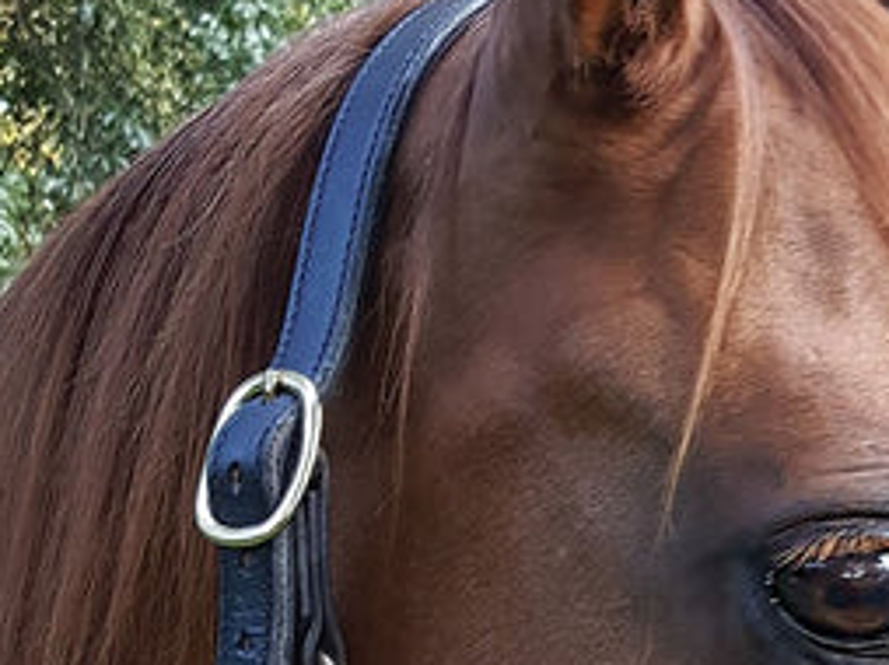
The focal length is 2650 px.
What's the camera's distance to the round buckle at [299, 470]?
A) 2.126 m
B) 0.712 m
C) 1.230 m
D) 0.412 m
B) 0.712 m
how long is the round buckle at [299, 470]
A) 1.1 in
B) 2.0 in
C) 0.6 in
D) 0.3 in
B) 2.0 in
